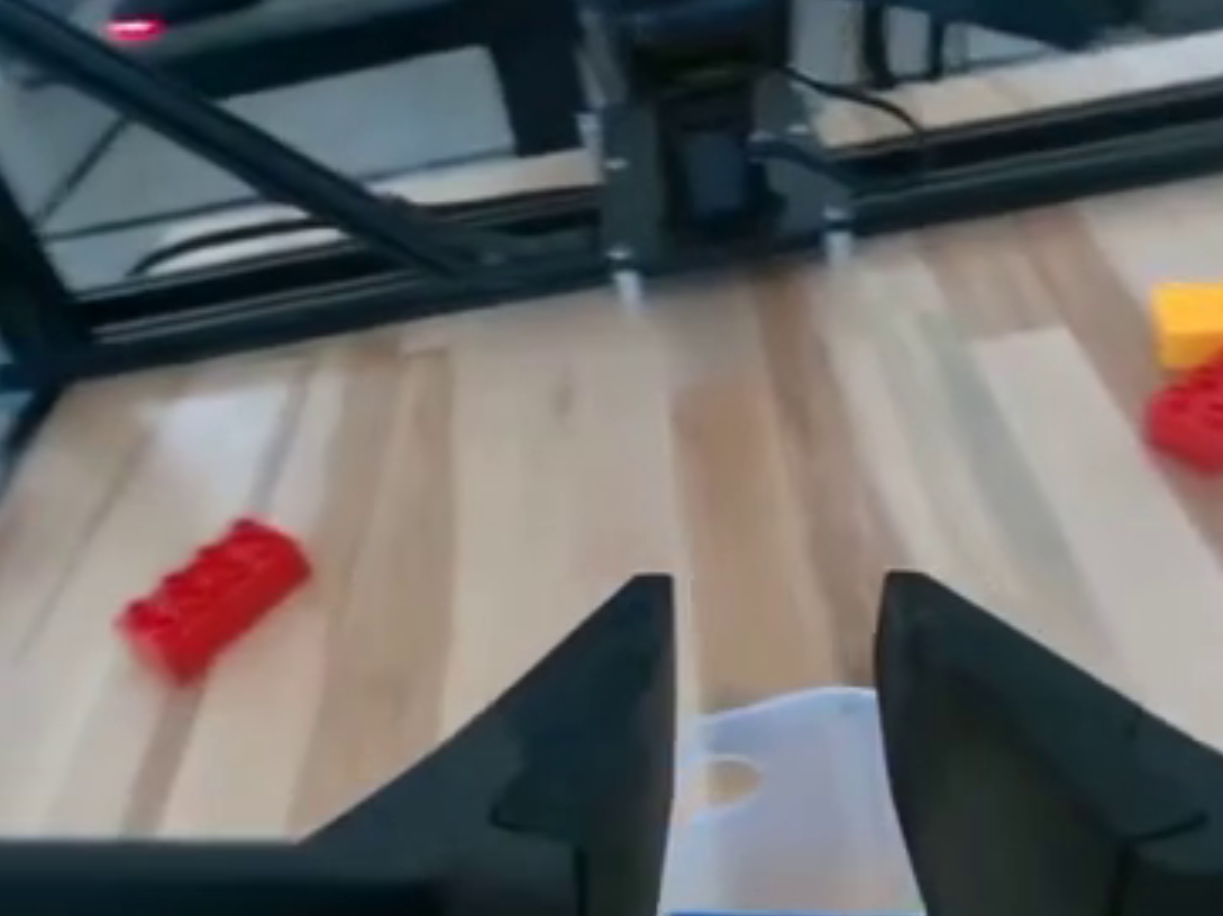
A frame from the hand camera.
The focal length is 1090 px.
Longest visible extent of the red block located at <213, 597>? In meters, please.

Probably 0.063 m.

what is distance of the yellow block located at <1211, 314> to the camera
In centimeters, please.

Its depth is about 43.0 cm.

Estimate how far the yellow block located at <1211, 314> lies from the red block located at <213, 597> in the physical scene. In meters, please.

Around 0.398 m, point to point.

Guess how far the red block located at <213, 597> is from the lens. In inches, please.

15.7 in.

